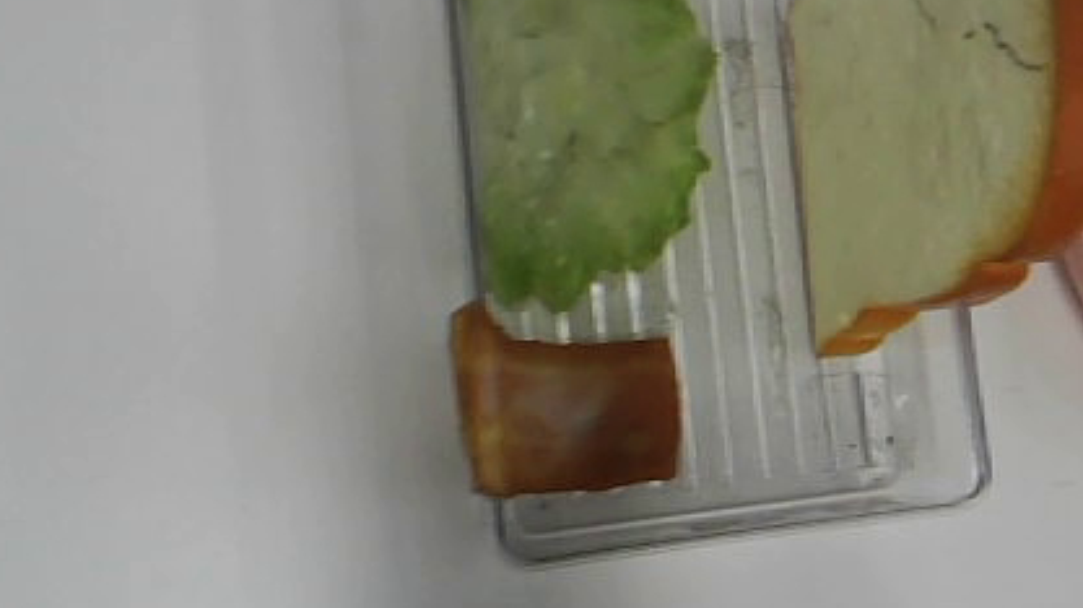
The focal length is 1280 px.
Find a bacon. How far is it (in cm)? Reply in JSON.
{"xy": [559, 417], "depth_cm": 36.2}
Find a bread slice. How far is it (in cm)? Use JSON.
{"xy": [957, 48], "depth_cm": 29.8}
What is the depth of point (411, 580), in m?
0.354
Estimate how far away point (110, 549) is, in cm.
33.8
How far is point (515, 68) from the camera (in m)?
0.335
